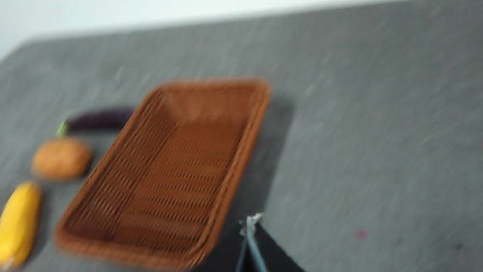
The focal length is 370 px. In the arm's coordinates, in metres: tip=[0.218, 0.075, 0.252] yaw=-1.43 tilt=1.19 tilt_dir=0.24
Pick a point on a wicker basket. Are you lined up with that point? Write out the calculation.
Wicker basket: pixel (168, 171)
Spot straight below the gripper: below the picture
Gap right in the picture ≈ -0.166 m
Gap up in the picture ≈ 0.269 m
Picture right, in the arm's axes = (cos(yaw), sin(yaw)) = (cos(-1.43), sin(-1.43)) = (0.140, -0.990)
Picture up, in the arm's axes = (-sin(yaw), cos(yaw)) = (0.990, 0.140)
Move = gap right × picture right + gap up × picture up = -0.166 × (0.140, -0.990) + 0.269 × (0.990, 0.140) = (0.243, 0.202) m
Target = tip + move = (0.218, 0.075) + (0.243, 0.202) = (0.461, 0.277) m
Distance to move = √(0.243² + 0.202²) = 0.316 m
Lined up (within 0.02 m)? 0.316 ≥ 0.02, so no
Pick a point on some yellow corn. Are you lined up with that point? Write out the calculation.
Yellow corn: pixel (15, 224)
Spot straight below the gripper: below the picture
Gap right in the picture ≈ -0.349 m
Gap up in the picture ≈ 0.196 m
Picture right, in the arm's axes = (cos(yaw), sin(yaw)) = (cos(-1.43), sin(-1.43)) = (0.140, -0.990)
Picture up, in the arm's axes = (-sin(yaw), cos(yaw)) = (0.990, 0.140)
Move = gap right × picture right + gap up × picture up = -0.349 × (0.140, -0.990) + 0.196 × (0.990, 0.140) = (0.145, 0.373) m
Target = tip + move = (0.218, 0.075) + (0.145, 0.373) = (0.363, 0.448) m
Distance to move = √(0.145² + 0.373²) = 0.400 m
Lined up (within 0.02 m)? 0.400 ≥ 0.02, so no
